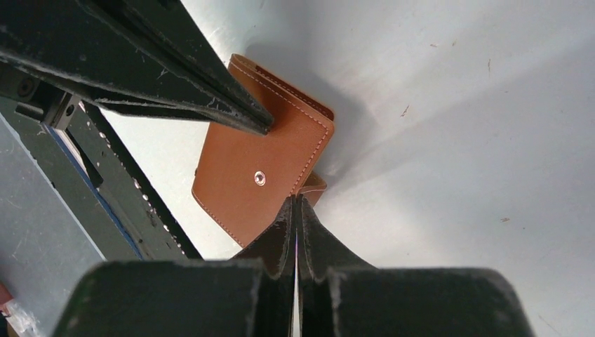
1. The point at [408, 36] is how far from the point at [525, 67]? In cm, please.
5.3 cm
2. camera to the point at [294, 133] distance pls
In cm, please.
15.4 cm
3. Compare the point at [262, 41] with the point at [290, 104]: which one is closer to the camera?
the point at [290, 104]
